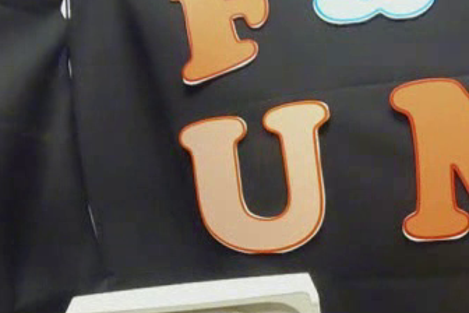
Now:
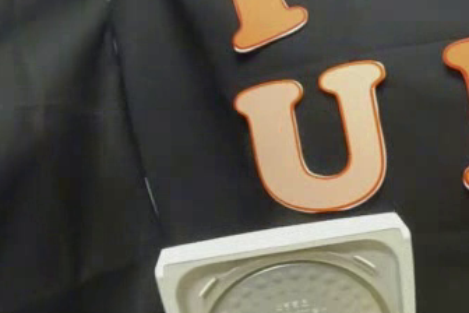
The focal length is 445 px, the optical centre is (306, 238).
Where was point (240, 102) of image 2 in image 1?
[185, 136]
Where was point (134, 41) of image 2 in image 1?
[88, 65]
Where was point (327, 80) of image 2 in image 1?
[271, 119]
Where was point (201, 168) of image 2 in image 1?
[144, 200]
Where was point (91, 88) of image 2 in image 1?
[41, 112]
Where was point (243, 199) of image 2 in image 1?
[183, 234]
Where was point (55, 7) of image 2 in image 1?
[13, 26]
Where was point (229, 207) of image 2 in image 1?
[169, 242]
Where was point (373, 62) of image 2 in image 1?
[318, 102]
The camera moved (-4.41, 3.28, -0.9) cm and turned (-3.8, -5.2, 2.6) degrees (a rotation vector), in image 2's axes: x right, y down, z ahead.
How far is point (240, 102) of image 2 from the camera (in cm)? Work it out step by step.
In image 1: (185, 136)
Lens distortion: too large to triangulate
Depth ≈ 90.7 cm
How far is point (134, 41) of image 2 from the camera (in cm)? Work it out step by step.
In image 1: (88, 65)
Lens distortion: too large to triangulate
Depth ≈ 96.5 cm
